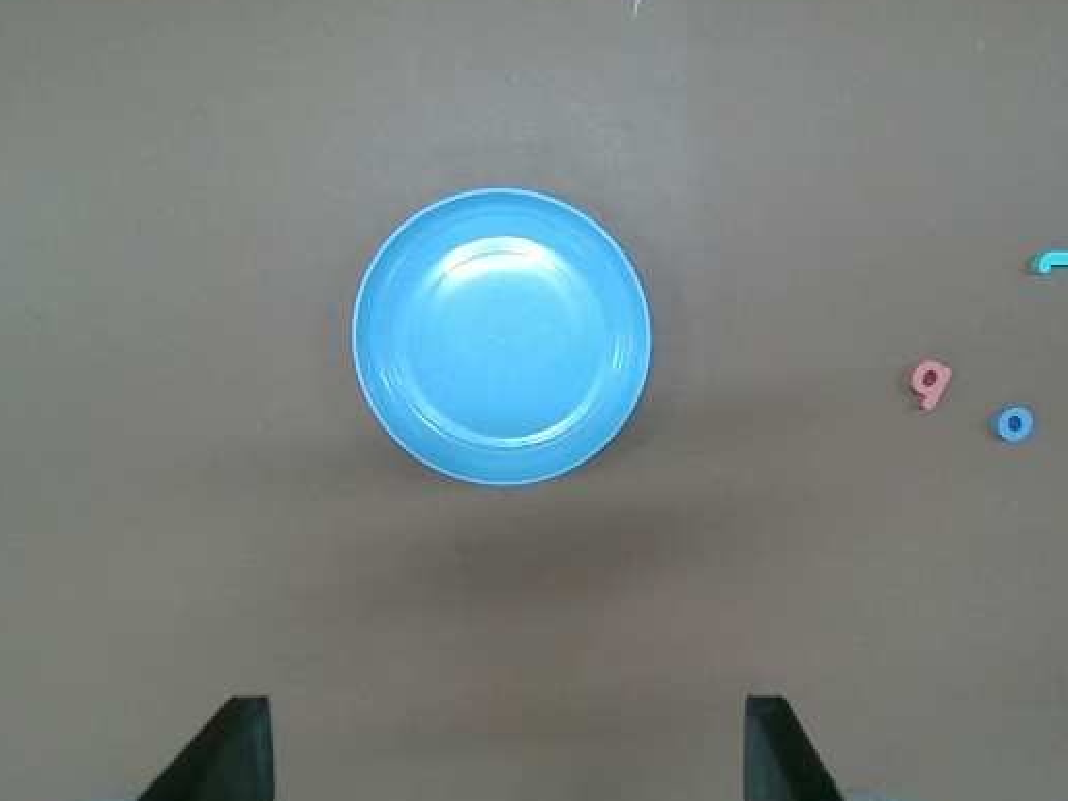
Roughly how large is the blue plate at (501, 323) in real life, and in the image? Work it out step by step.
Physical size ≈ 19.6 cm
Edge pixels: (352, 336), (648, 336)
Size in pixels = 648 - 352 = 296 px
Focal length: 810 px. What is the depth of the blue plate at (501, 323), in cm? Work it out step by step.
Depth = focal length * physical size / size in pixels = 810 * 19.6 / 296 = 53.6 cm
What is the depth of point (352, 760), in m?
0.609
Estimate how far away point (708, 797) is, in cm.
62.2
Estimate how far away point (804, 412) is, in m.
0.570
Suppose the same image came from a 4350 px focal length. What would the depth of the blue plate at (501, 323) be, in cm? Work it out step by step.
Depth = focal length * physical size / size in pixels = 4350 * 19.6 / 296 = 288.0 cm
